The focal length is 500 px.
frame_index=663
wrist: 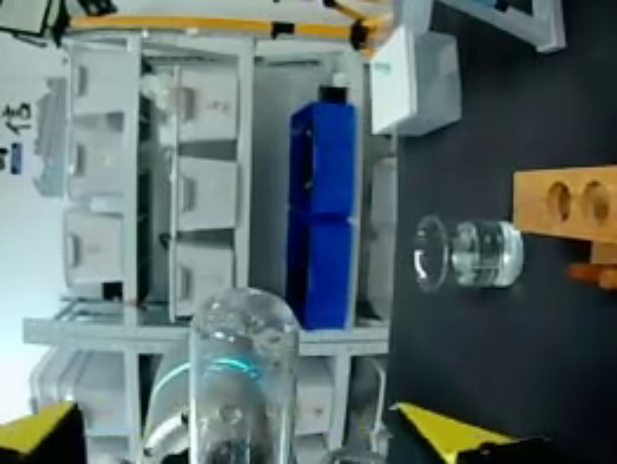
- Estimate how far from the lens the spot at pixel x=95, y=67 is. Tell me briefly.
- About 1.66 m.
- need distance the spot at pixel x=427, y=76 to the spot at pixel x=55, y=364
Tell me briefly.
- 1.97 m or so.
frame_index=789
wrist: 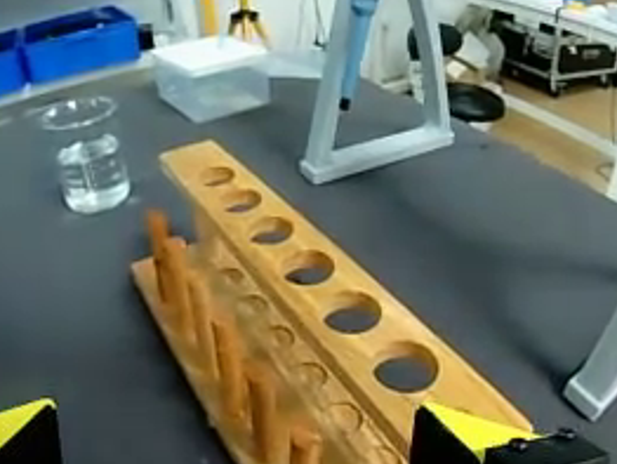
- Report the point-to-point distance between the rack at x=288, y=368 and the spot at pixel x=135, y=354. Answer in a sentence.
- I'd say 0.09 m.
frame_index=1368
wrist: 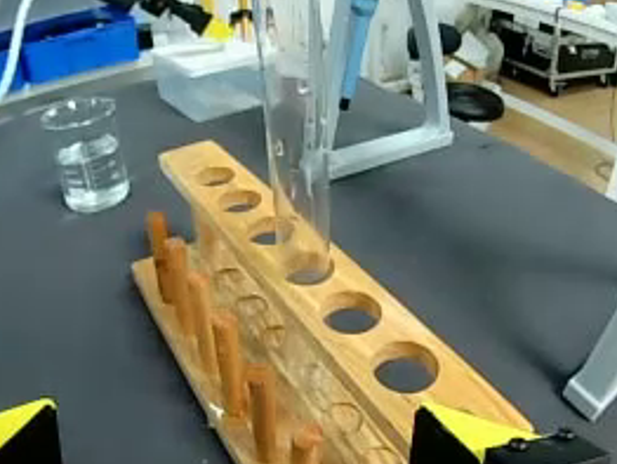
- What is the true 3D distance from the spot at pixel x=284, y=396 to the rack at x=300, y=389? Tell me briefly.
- Straight line: 0.01 m.
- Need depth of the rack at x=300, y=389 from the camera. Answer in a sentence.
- Its depth is about 0.23 m.
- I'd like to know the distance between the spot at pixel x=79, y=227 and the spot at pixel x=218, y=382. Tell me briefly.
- Straight line: 0.21 m.
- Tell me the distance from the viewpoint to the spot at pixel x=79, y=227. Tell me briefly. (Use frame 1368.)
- Somewhere near 0.37 m.
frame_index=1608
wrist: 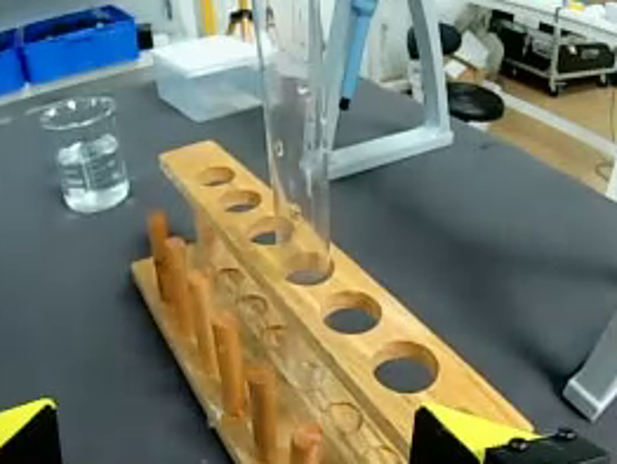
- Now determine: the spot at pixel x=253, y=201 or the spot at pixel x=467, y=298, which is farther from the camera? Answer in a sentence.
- The spot at pixel x=467, y=298 is further.
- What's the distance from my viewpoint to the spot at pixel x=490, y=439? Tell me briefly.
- Somewhere near 0.09 m.
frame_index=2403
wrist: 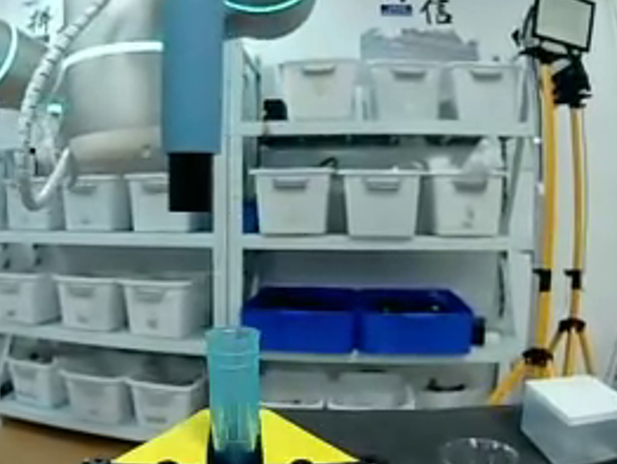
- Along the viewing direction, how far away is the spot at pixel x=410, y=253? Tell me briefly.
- Around 2.31 m.
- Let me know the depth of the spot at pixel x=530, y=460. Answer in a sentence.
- I'd say 0.48 m.
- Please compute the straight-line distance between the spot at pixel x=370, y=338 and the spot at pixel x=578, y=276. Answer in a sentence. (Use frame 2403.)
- I get 0.89 m.
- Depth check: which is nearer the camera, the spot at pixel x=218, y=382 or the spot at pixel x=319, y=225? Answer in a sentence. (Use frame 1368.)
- The spot at pixel x=319, y=225 is closer.
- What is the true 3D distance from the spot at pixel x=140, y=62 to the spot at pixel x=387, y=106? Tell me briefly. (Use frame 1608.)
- Around 1.40 m, point to point.
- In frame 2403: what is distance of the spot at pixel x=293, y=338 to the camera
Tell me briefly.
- Maybe 1.76 m.
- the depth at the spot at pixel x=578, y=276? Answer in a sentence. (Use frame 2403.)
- That's 1.79 m.
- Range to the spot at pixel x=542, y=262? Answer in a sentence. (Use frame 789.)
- The camera is 0.33 m from the spot at pixel x=542, y=262.
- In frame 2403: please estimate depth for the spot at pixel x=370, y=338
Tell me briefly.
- Approximately 1.72 m.
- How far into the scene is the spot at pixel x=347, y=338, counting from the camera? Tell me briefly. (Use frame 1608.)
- Around 0.17 m.
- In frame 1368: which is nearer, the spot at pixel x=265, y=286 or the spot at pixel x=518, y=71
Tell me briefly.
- The spot at pixel x=265, y=286, it seems.
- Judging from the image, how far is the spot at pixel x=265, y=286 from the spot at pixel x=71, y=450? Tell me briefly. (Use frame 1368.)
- ~0.13 m
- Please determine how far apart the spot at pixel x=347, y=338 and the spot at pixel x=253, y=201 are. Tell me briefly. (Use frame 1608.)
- Estimated: 0.10 m.
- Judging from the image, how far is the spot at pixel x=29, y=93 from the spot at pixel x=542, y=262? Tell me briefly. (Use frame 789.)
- Somewhere around 1.69 m.
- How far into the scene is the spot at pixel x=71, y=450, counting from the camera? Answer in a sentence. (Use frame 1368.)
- The camera is 0.21 m from the spot at pixel x=71, y=450.
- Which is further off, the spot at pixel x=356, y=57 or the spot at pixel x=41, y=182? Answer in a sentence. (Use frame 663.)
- The spot at pixel x=41, y=182 is the farther one.
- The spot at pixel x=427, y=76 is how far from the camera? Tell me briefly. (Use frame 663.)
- Maybe 0.51 m.
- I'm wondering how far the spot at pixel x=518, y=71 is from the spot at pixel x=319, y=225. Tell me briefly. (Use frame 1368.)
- roughly 3.42 m
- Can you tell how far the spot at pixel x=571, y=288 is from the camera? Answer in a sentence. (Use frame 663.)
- It's 0.34 m away.
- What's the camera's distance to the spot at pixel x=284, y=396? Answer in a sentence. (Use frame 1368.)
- The camera is 0.23 m from the spot at pixel x=284, y=396.
